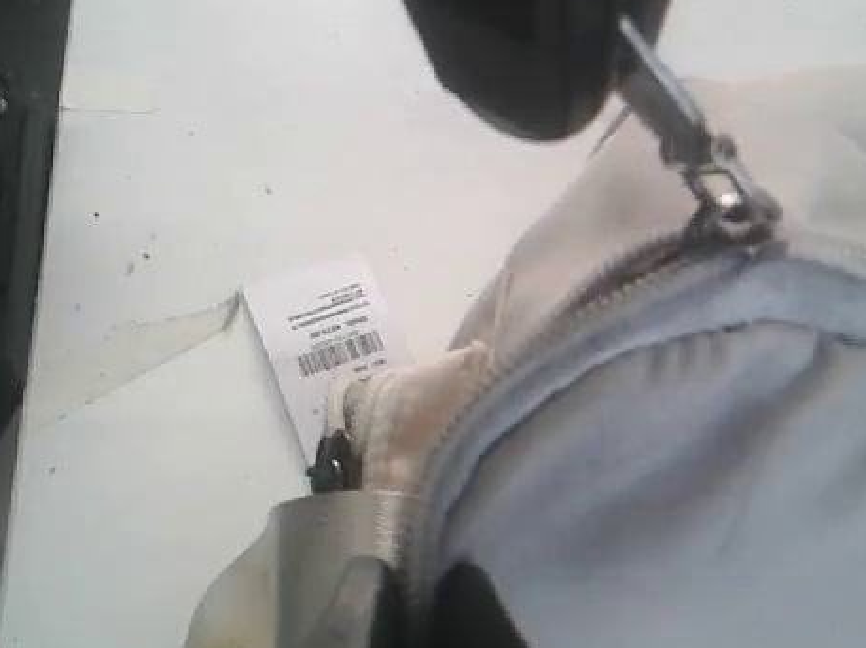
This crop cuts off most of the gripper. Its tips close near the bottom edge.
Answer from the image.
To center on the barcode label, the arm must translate left.
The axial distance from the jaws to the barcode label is 21.4 cm.
